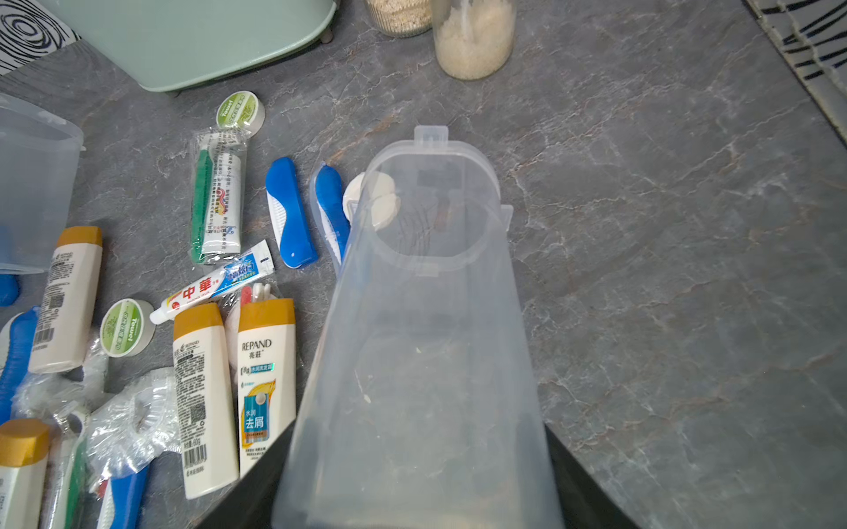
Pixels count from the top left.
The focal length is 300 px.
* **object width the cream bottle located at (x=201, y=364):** 3.8 cm
